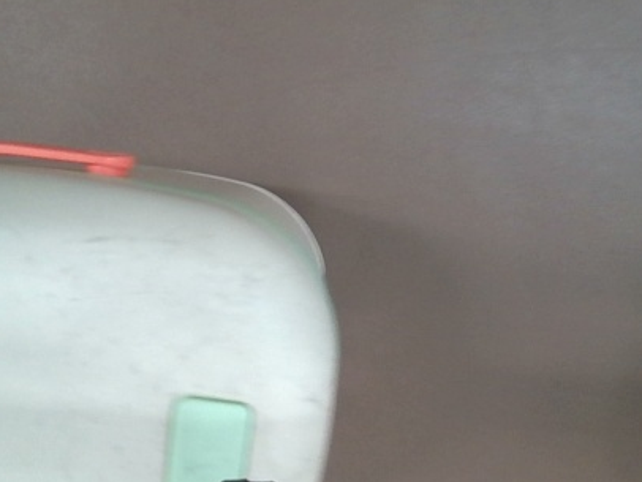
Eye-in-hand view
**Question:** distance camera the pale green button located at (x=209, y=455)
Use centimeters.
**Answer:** 19.0

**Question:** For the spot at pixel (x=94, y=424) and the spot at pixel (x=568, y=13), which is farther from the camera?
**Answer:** spot at pixel (x=568, y=13)

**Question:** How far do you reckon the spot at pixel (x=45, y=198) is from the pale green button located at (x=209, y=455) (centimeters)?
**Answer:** 9.6

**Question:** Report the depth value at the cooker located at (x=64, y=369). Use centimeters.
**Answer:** 18.3

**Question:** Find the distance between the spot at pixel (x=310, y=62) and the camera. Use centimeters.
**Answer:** 35.1

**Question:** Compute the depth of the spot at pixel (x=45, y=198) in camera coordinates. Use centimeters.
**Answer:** 18.2

